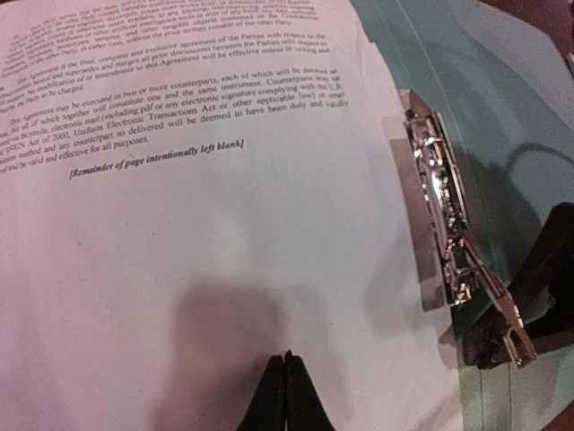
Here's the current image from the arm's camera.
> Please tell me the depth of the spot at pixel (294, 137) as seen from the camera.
From the viewpoint of this photo, the spot at pixel (294, 137) is 11.8cm away.
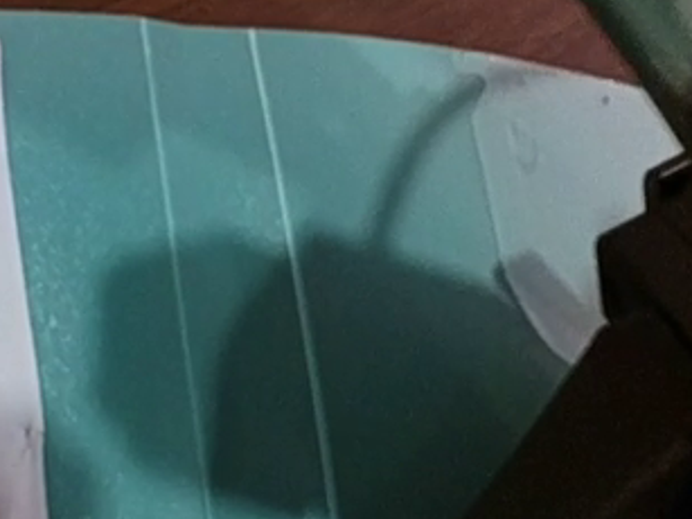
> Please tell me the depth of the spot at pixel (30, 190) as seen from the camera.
From the viewpoint of this photo, the spot at pixel (30, 190) is 10.4cm away.
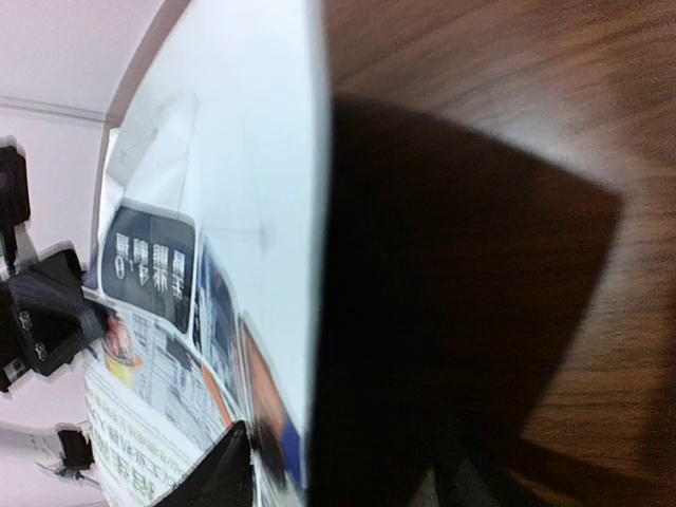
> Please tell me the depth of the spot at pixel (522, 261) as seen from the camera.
From the viewpoint of this photo, the spot at pixel (522, 261) is 8.5cm away.
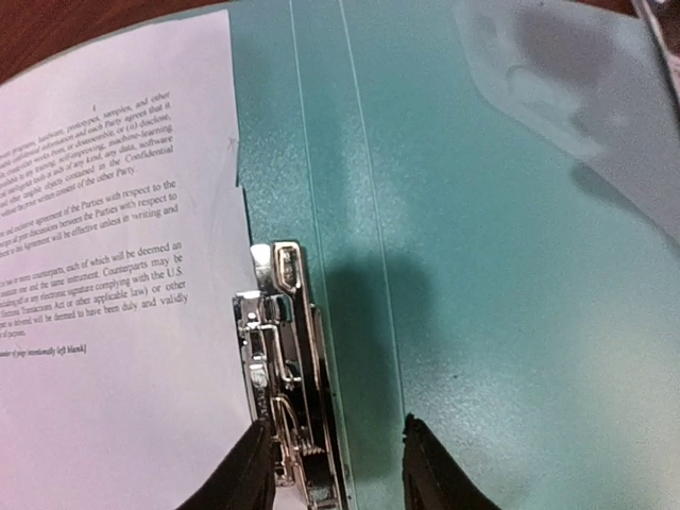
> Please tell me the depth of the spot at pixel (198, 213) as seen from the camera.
From the viewpoint of this photo, the spot at pixel (198, 213) is 11.7cm away.
